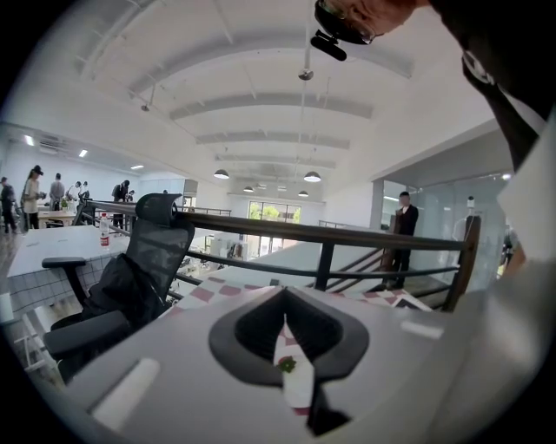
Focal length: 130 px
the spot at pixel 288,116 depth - 2.88 metres
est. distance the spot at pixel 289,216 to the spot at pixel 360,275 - 4.86 metres
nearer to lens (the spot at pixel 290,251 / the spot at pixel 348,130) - the spot at pixel 290,251
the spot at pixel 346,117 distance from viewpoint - 2.53 metres
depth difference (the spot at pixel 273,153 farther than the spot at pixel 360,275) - 3.97 metres
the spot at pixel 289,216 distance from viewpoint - 5.43 metres
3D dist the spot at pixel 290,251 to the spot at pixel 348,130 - 3.63 metres
